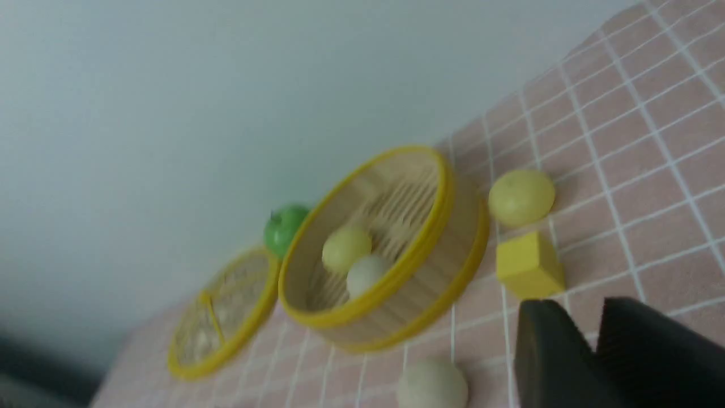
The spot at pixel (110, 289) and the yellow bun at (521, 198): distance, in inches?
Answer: approx. 29.4 inches
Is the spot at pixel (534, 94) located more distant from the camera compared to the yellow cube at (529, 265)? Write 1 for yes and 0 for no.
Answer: 1
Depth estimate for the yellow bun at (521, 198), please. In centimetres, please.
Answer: approx. 41.5 centimetres
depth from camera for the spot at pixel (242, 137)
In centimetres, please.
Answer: approx. 62.2 centimetres
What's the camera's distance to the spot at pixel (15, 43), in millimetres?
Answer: approx. 574 millimetres
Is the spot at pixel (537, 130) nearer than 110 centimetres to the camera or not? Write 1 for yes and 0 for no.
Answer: 1
